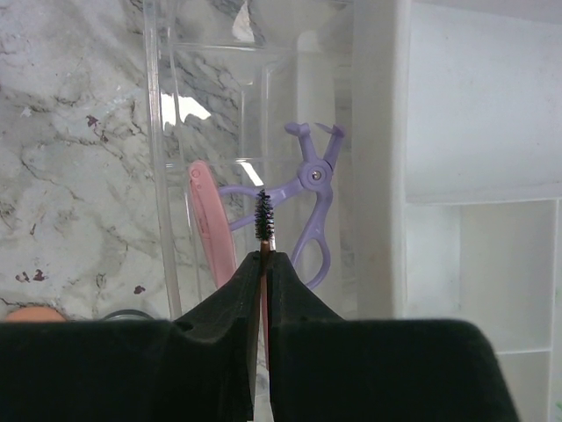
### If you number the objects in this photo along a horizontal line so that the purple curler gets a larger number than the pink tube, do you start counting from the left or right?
left

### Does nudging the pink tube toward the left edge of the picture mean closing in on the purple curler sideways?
no

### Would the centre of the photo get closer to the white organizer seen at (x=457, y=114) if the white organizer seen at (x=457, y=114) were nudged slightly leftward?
yes

